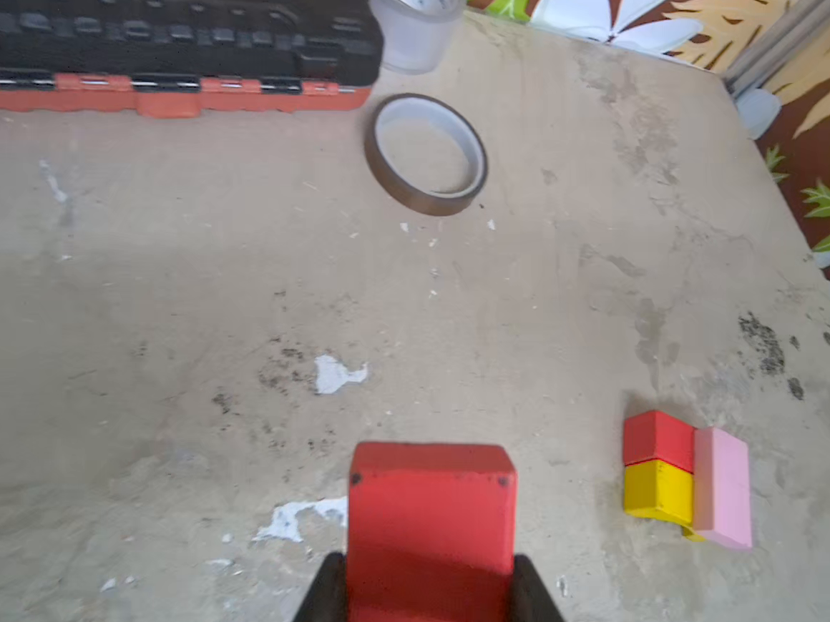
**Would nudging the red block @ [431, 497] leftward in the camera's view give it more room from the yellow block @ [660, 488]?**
yes

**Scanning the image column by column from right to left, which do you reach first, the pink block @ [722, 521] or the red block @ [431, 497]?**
the pink block

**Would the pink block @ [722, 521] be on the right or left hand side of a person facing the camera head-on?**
left

